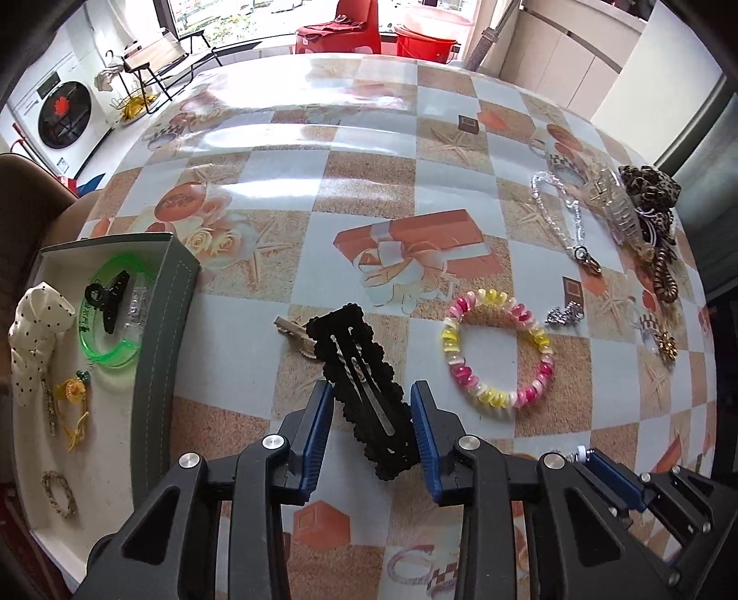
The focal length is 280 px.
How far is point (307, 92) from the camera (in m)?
0.22
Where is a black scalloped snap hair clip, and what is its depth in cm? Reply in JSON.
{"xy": [357, 371], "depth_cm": 12.7}
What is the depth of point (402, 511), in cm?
12.0
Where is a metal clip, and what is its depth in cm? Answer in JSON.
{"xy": [582, 257], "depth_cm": 17.1}
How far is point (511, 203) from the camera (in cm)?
18.5
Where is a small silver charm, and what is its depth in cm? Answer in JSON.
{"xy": [557, 317], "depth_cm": 15.5}
